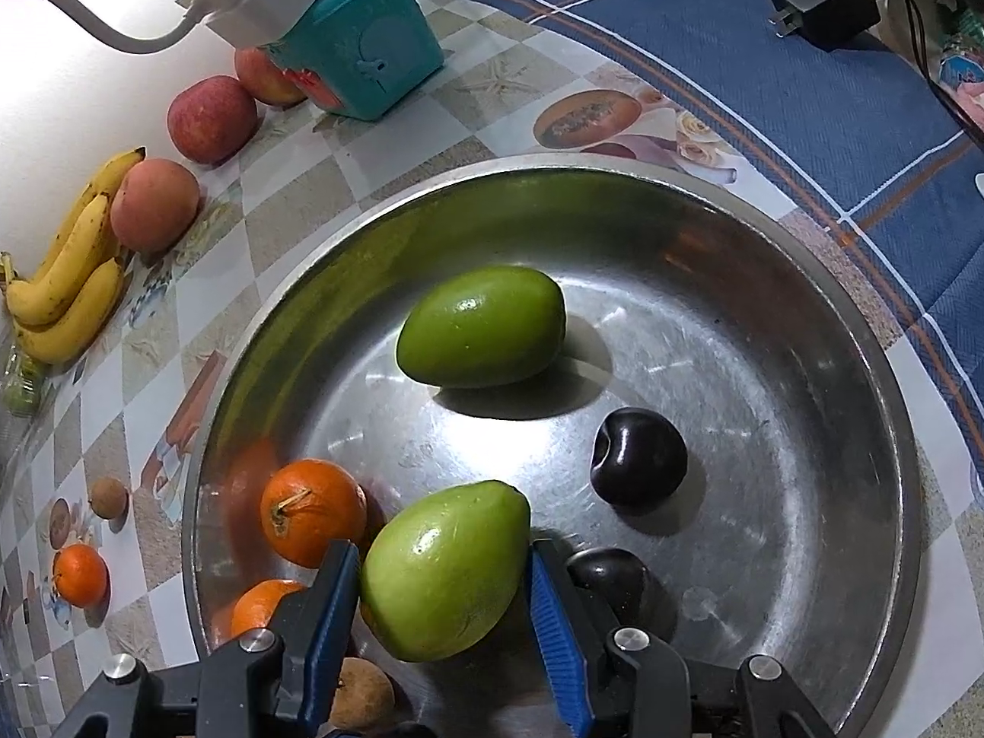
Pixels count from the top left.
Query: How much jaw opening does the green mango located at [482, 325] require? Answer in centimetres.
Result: Looks like 3.6 cm.
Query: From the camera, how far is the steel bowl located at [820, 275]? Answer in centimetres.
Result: 8.7 cm or so.
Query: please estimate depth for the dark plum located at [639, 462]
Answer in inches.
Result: 4.3 in, roughly.
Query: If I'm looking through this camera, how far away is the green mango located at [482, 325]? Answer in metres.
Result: I'd say 0.127 m.
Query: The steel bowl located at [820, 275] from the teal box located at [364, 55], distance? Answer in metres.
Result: Roughly 0.233 m in a straight line.
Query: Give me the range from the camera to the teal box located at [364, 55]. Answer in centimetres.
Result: Depth: 18.5 cm.
